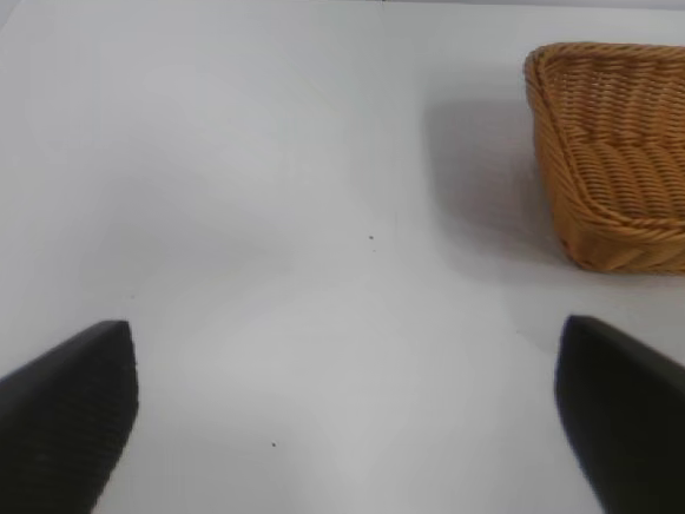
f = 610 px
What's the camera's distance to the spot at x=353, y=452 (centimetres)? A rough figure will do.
about 36 centimetres
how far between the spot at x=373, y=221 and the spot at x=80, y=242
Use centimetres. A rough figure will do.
about 21 centimetres
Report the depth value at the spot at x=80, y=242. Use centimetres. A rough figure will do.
about 45 centimetres
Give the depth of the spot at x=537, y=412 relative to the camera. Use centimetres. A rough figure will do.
about 38 centimetres
